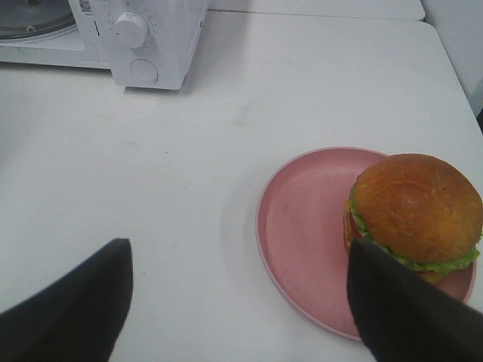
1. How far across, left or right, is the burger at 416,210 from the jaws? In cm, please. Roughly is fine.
13 cm right
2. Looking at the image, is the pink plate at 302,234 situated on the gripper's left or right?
right
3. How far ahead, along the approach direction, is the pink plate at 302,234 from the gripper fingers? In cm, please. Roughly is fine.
23 cm
